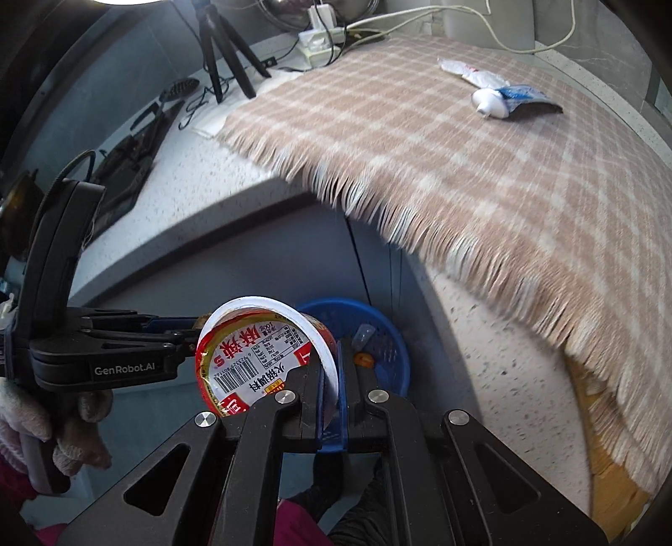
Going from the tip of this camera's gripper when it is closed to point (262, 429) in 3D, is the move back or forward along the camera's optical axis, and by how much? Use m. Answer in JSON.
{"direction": "back", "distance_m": 0.069}

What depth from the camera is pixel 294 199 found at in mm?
253

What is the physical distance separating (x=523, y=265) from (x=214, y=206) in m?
0.234

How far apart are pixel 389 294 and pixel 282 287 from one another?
0.248m

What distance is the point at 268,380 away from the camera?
0.408 feet

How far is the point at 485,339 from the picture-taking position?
113 mm

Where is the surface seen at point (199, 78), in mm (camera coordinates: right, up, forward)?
(-336, 509, 442)

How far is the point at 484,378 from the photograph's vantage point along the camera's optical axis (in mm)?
106

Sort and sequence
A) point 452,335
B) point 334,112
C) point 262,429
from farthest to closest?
point 334,112
point 452,335
point 262,429

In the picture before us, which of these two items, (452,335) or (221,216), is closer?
(452,335)

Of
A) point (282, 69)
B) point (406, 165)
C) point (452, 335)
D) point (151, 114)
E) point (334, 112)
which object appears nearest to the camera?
point (452, 335)

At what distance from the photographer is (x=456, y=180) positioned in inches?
5.53

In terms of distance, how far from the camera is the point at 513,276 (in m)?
0.102

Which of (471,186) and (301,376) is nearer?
(301,376)

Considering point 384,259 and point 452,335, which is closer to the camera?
point 452,335

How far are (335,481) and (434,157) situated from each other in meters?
0.922

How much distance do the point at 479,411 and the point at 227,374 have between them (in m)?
0.131

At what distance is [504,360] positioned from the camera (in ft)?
0.346

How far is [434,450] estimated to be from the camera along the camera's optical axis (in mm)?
61

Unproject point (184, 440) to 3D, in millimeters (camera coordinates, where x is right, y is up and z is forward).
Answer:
(-41, -45, 53)

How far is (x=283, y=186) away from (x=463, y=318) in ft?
0.575

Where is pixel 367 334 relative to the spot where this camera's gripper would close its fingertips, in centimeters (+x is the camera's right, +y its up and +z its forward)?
(6.5, -6.6, 33.4)

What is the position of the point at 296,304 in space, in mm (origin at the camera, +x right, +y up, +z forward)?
(-64, -47, 465)

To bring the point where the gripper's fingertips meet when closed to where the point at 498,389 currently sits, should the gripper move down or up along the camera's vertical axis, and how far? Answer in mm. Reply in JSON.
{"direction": "down", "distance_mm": 19}

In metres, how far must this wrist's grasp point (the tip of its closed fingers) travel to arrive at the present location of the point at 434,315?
0.066

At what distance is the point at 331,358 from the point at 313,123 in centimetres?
20.6

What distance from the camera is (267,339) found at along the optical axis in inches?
5.01
